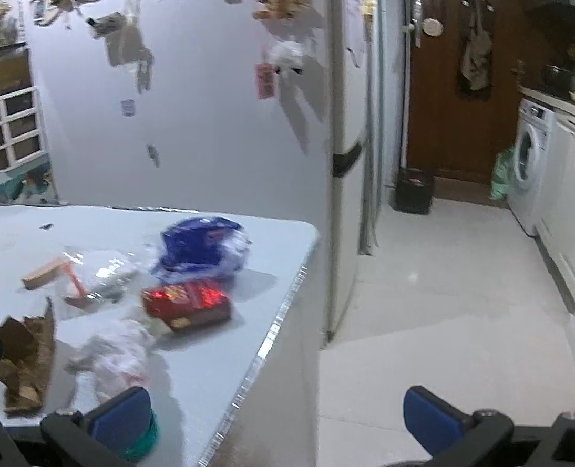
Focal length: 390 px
From this vantage point, how far off is the spot at pixel (310,169)? In m, please.
=> It's roughly 1.12 m from the lens.
what's the real distance the spot at pixel (388,214) to the spot at pixel (197,260)
In m, please.
=> Close to 2.12 m.
The spot at pixel (455,107) or the spot at pixel (197,260): which one is farther away from the camera?
=> The spot at pixel (455,107).
depth from camera for the spot at pixel (388,214)
In m, please.
=> The depth is 2.45 m.
